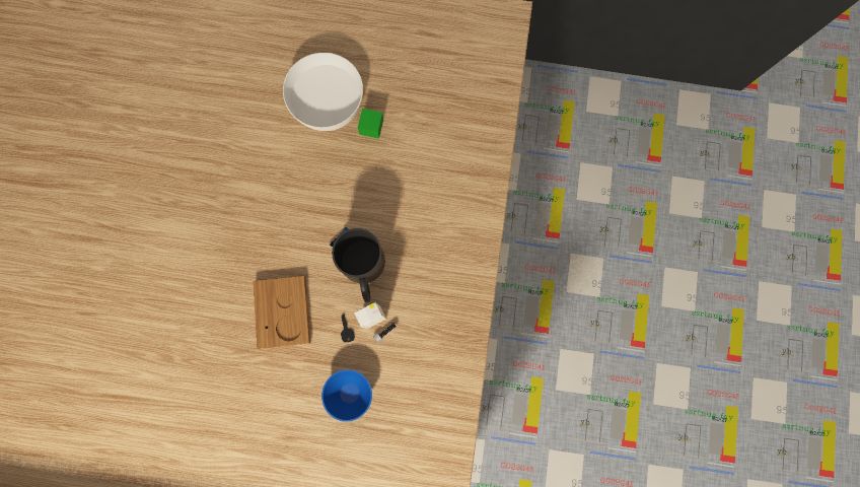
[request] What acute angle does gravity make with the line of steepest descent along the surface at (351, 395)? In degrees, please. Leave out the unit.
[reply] 89
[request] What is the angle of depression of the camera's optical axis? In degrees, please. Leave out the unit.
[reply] 81
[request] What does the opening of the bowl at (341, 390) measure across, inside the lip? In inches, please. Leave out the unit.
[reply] 3
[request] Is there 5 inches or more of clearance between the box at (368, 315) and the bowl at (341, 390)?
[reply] Nope
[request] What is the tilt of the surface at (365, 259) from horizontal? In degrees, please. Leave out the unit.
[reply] 0
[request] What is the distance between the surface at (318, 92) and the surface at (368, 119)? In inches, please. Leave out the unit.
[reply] 4
